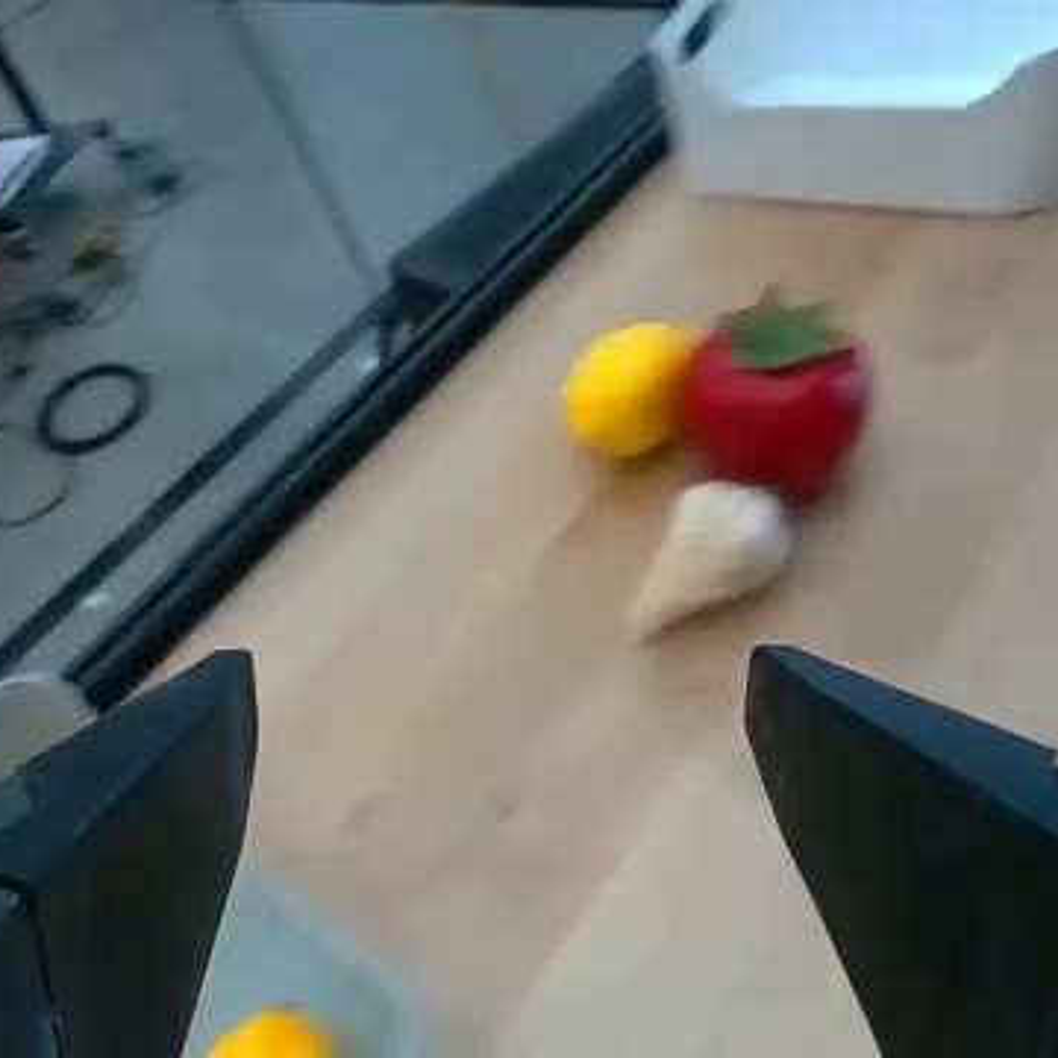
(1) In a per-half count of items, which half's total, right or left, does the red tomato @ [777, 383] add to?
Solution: right
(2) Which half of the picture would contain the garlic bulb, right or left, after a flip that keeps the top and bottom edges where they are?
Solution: left
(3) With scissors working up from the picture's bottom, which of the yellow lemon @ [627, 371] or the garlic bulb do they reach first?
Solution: the garlic bulb
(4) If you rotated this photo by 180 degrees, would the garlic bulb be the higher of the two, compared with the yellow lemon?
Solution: yes
